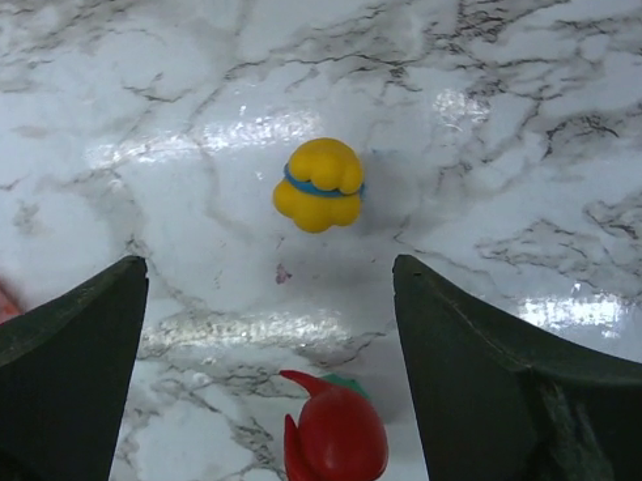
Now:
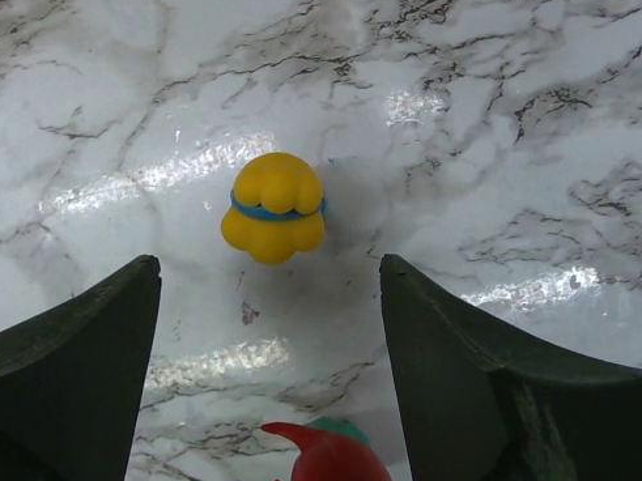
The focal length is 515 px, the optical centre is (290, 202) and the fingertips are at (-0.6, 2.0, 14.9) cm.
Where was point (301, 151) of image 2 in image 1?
[349, 139]
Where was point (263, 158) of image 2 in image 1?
[317, 141]
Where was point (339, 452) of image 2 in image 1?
[343, 402]
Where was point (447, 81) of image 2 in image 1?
[490, 95]
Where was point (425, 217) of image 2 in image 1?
[450, 213]
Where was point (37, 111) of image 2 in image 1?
[123, 72]
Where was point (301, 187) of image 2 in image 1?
[346, 171]
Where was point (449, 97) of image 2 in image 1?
[489, 109]
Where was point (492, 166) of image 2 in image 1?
[518, 177]
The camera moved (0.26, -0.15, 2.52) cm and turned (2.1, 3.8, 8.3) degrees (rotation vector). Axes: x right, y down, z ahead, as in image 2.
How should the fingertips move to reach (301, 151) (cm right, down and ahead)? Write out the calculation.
Match in image 1: (349, 139)
Lens distortion: small
With the camera's turn undone = (349, 139) rotated by (-2.1, -3.8, -8.3) degrees = (306, 153)
Parallax in x = 306 - 301 = 5 px, too small to triangulate
Estimated depth ≈ 18.7 cm
Right of the camera = (x - centre x) · depth / focal length = (301 - 290) · 18.7 / 515 = 0.4 cm
Down from the camera = (y - centre y) · depth / focal length = (151 - 202) · 18.7 / 515 = -1.9 cm
Offset = (right, down, depth) - fingertips = (0.4, -1.9, 18.7) - (-0.6, 2.0, 14.9) = (1.0, -3.9, 3.8) cm
Between the fingers? no
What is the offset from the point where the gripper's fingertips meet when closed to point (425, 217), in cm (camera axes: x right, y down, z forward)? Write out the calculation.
Match in image 1: (450, 213)
Lens distortion: small
With the camera's turn undone = (450, 213) rotated by (-2.1, -3.8, -8.3) degrees = (415, 211)
Parallax in x = 415 - 425 = -10 px
Pixels from centre = 415 - 290 = 125 px
Depth = (focal length · move right - pixels from centre · move ahead) / parallax = (515 · 0.26 - 125 · 2.52) / (-10) = (133.9 - 315) / (-10) = -181.1 / (-10) = 18.1 cm
Right of the camera = (x - centre x) · depth / focal length = (425 - 290) · 18.1 / 515 = 4.7 cm
Down from the camera = (y - centre y) · depth / focal length = (217 - 202) · 18.1 / 515 = 0.5 cm
Offset = (right, down, depth) - fingertips = (4.7, 0.5, 18.1) - (-0.6, 2.0, 14.9) = (5.3, -1.5, 3.2) cm
Between the fingers? no
